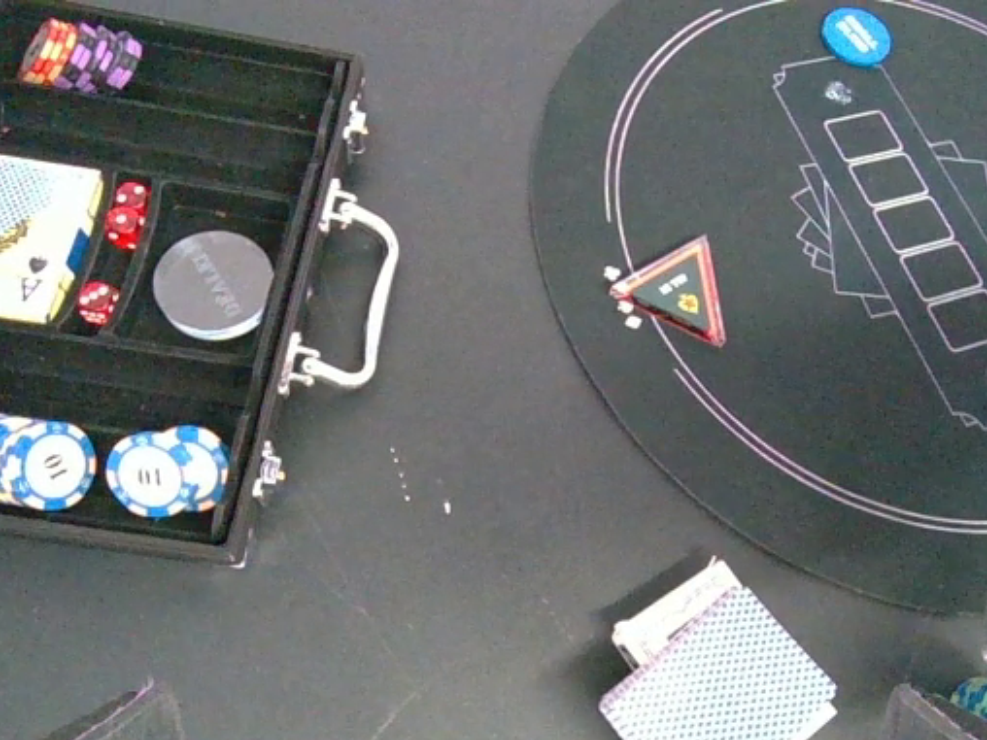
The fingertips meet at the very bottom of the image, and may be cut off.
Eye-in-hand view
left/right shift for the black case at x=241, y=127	left: 16.3 centimetres
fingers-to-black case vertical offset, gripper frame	up: 6.2 centimetres
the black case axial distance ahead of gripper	38.3 centimetres
